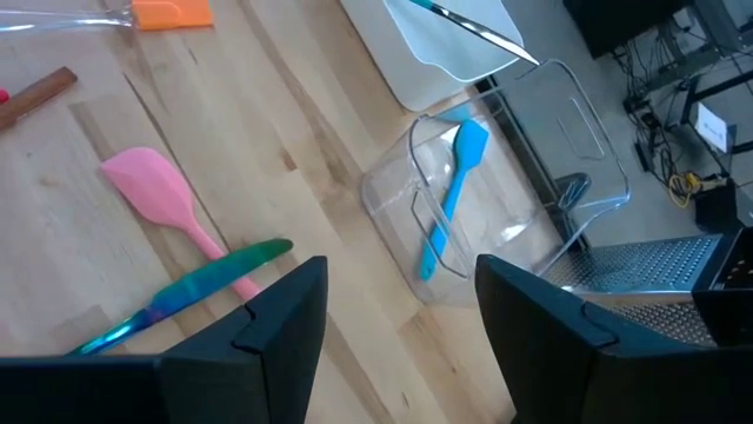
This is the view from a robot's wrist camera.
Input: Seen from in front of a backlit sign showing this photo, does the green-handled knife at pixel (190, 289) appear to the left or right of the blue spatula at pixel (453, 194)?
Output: left
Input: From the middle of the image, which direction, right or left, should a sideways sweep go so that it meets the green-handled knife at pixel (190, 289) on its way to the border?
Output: left
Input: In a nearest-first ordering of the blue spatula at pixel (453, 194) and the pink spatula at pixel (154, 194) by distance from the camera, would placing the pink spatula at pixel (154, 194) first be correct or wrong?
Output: correct
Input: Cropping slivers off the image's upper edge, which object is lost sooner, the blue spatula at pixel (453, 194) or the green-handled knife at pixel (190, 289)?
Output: the blue spatula
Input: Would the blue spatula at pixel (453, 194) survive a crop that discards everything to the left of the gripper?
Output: yes
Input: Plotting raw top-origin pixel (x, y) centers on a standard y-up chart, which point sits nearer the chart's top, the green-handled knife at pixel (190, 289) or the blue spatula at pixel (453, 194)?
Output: the green-handled knife
